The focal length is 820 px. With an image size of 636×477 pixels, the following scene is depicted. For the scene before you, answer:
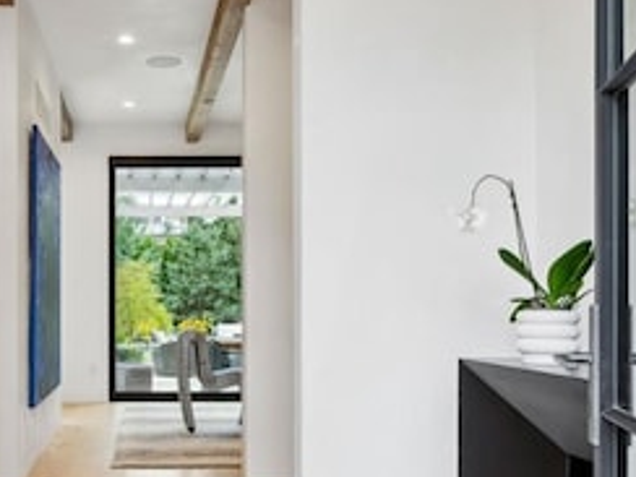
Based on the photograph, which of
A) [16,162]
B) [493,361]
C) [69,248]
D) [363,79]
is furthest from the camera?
[69,248]

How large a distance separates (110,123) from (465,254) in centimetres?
545

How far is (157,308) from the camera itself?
814 cm

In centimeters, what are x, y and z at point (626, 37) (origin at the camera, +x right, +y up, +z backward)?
(47, 31, -146)

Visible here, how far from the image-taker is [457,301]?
113 inches

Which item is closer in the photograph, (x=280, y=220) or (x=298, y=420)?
(x=298, y=420)

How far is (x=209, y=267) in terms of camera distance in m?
8.49

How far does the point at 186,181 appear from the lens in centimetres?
821

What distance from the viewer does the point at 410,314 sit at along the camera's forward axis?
284 cm

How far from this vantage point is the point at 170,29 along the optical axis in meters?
5.03

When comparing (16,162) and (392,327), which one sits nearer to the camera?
(392,327)

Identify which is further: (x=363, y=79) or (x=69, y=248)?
(x=69, y=248)

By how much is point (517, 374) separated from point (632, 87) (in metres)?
0.93

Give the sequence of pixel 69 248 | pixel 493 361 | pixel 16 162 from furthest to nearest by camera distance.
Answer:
pixel 69 248 → pixel 16 162 → pixel 493 361

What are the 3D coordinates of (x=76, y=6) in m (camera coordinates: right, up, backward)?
(-1.36, 1.31, -4.56)

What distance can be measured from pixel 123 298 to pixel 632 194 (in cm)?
691

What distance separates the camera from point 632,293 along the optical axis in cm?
142

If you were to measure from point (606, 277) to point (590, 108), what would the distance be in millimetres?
1207

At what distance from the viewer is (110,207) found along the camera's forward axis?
25.3 ft

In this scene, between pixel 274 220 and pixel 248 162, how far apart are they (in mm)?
341

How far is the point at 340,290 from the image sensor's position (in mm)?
2799

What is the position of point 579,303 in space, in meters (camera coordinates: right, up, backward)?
(0.75, -0.20, -2.67)

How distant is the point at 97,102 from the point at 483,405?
5.26 m
